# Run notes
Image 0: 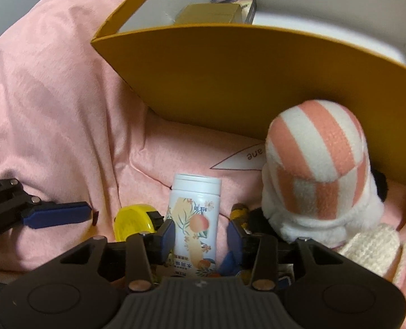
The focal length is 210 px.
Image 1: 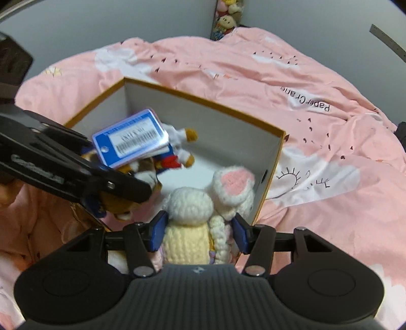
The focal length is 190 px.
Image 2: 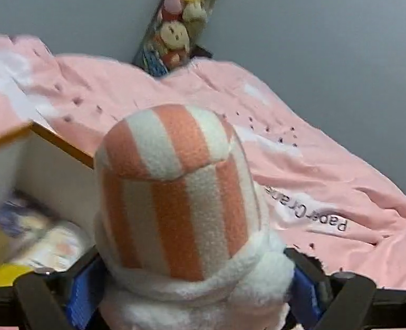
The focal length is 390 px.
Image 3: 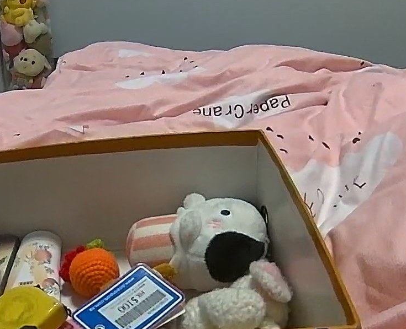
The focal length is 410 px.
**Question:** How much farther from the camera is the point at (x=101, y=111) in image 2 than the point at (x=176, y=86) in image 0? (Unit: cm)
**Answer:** 44.5

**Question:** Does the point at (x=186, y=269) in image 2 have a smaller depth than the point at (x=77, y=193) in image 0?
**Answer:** Yes.

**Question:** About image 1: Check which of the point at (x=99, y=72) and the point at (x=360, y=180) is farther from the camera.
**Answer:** point at (x=99, y=72)

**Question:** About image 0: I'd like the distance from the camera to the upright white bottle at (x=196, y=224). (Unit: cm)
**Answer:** 14.0

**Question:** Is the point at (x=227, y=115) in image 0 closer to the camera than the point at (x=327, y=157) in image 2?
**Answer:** Yes.

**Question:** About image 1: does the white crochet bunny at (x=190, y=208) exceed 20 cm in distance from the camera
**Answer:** No.

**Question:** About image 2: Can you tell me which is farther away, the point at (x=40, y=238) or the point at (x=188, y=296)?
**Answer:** point at (x=40, y=238)

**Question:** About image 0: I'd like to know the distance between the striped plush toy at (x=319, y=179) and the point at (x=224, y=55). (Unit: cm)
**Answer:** 6.9

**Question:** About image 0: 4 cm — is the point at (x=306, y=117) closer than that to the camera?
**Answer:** No.

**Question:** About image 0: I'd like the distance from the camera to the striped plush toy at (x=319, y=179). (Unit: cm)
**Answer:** 7.1

